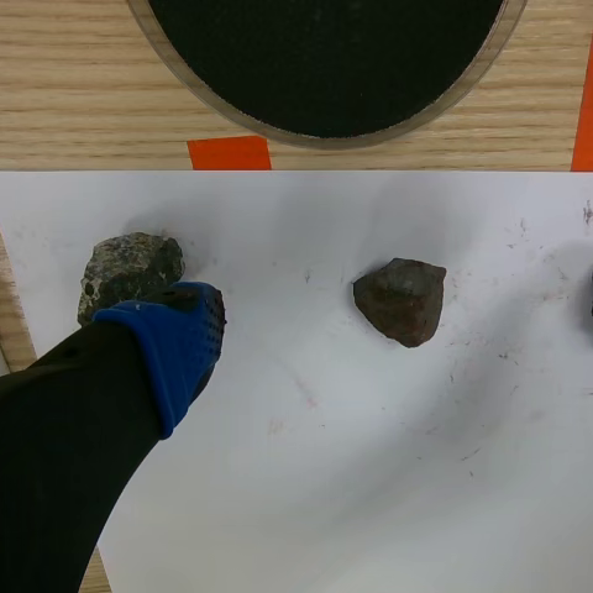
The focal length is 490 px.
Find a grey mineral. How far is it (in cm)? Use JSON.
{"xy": [130, 263], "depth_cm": 11.8}
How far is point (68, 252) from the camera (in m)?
0.131
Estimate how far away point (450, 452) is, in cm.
17.1
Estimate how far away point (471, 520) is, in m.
0.186
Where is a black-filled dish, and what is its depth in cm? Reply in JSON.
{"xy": [328, 61], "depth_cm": 11.4}
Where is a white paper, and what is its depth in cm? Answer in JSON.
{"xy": [377, 482], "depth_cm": 17.4}
